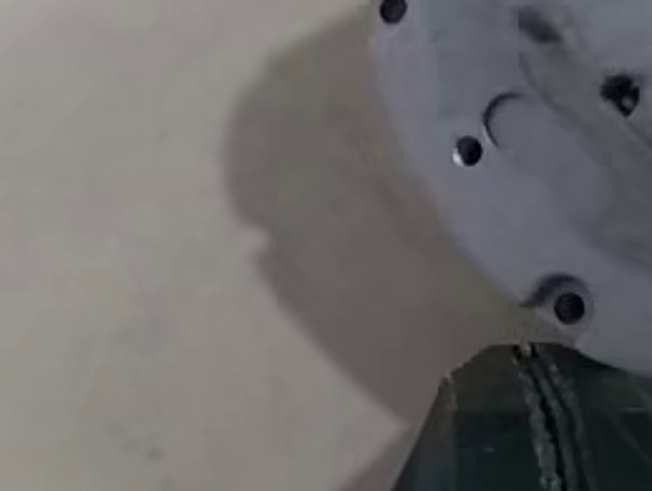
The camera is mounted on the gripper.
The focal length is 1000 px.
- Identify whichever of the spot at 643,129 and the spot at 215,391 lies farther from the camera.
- the spot at 215,391
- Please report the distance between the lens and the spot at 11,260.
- about 5.6 in
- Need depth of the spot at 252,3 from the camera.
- about 6.2 in
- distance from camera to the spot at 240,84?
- about 5.9 in
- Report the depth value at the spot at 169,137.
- about 5.8 in
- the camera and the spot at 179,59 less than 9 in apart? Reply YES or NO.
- YES
